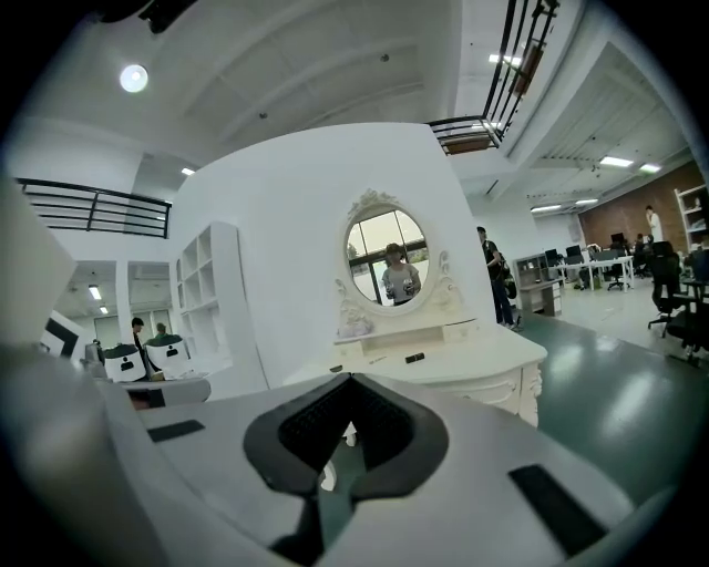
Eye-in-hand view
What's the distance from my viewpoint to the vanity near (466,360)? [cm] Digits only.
47.0
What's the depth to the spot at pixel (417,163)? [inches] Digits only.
31.6
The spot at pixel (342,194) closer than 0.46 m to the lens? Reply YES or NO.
NO
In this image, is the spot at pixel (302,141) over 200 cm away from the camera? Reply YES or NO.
NO
